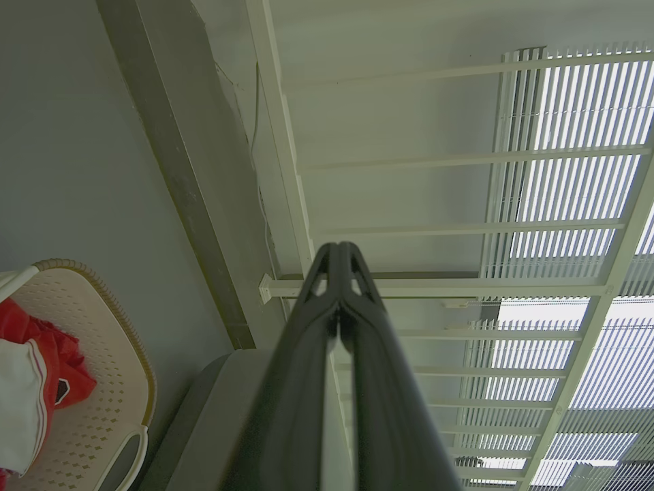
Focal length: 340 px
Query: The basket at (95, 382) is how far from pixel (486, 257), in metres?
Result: 1.001 metres
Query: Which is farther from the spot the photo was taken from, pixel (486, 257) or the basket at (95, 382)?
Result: Pixel (486, 257)
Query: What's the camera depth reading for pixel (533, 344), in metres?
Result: 1.102 metres
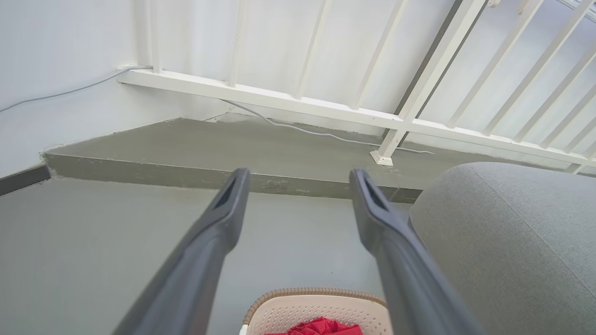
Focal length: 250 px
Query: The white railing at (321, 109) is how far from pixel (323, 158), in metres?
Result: 0.182 metres
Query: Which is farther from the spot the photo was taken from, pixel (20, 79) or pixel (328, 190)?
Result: Pixel (328, 190)
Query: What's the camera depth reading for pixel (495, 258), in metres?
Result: 0.472 metres
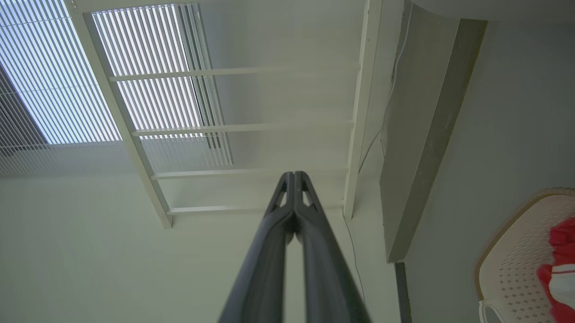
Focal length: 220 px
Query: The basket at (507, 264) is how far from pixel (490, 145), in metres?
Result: 0.278 metres
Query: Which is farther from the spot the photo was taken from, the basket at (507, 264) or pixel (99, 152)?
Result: Pixel (99, 152)
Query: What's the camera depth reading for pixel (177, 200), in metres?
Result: 1.036 metres
